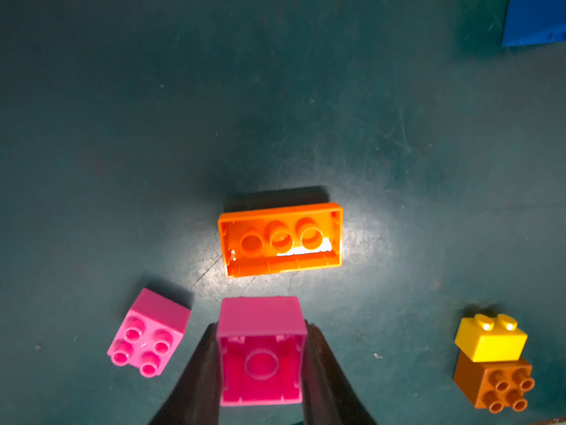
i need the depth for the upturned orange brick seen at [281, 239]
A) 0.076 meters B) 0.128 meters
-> B) 0.128 meters
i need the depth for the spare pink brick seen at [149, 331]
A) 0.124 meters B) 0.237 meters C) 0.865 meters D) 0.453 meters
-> A) 0.124 meters
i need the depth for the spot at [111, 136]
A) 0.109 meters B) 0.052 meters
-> A) 0.109 meters
